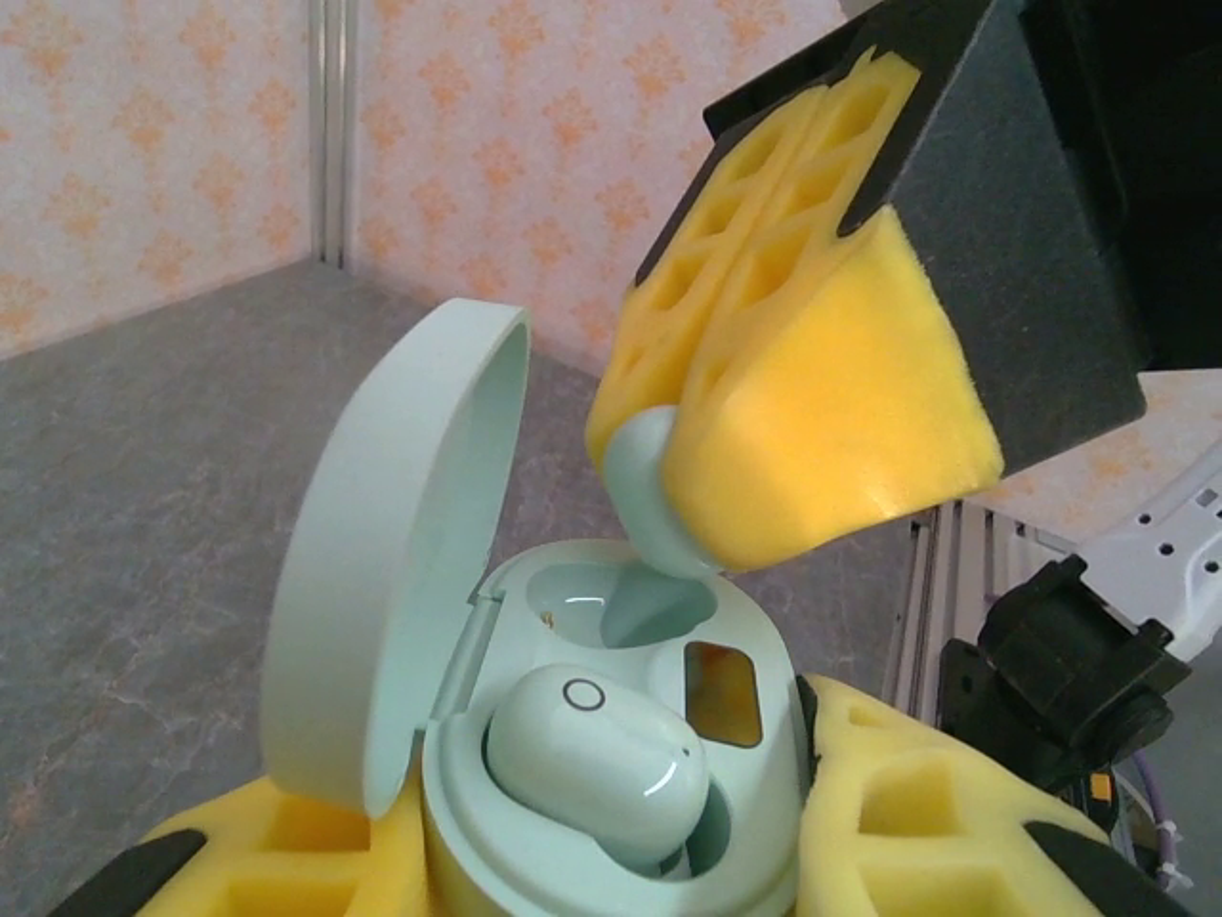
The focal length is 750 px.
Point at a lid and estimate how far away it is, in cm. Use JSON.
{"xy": [401, 511], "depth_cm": 5.4}
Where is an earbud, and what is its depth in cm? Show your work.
Location: (583, 749)
Opposite edges: (503, 701), (697, 816)
Size in pixels = sqrt((697 - 503)**2 + (816 - 701)**2) = 226 px
Actual size ~ 2.0 cm
Depth = focal length * actual size / size in pixels = 750 * 2.0 / 226 = 6.6 cm
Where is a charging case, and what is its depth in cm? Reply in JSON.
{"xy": [350, 717], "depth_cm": 5.7}
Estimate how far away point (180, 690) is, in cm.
39.6
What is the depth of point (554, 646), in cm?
8.5
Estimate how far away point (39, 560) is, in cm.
44.2
